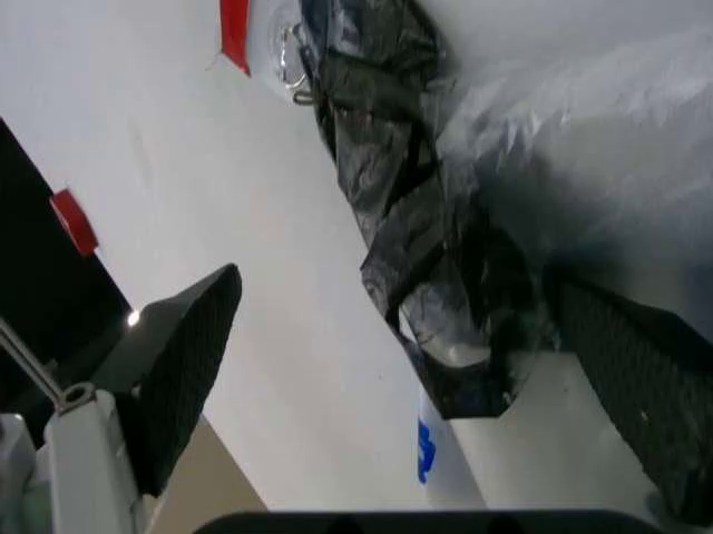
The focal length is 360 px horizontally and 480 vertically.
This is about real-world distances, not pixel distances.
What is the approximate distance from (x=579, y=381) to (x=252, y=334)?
329mm

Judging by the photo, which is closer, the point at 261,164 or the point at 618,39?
the point at 618,39

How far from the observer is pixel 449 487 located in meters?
0.224

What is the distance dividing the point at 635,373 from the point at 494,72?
2.86 inches

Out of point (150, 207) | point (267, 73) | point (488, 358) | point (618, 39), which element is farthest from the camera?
point (150, 207)

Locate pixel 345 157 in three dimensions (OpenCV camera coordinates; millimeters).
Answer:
(-2, -32, 137)

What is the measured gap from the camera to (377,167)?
0.127 meters

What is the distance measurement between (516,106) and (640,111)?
3.0 cm

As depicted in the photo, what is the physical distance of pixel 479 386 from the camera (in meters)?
0.113

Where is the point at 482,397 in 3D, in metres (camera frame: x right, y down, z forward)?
(0.041, 0.030, 0.114)

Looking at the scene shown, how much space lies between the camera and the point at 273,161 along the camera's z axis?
8.84 inches

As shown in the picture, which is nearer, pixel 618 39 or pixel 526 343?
pixel 618 39

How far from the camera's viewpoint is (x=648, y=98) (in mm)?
84

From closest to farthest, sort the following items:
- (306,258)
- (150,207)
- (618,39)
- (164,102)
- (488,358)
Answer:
(618,39) → (488,358) → (306,258) → (164,102) → (150,207)

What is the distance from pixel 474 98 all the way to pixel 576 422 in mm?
84

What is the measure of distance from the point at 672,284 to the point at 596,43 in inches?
1.91

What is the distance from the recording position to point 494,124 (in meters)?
0.109

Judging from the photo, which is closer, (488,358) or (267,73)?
(488,358)

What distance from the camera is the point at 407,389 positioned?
0.218m

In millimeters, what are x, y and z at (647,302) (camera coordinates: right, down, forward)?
(76, 6, 91)

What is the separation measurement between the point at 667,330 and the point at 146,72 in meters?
0.364

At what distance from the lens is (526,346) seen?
111 millimetres

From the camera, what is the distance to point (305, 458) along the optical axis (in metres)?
0.428
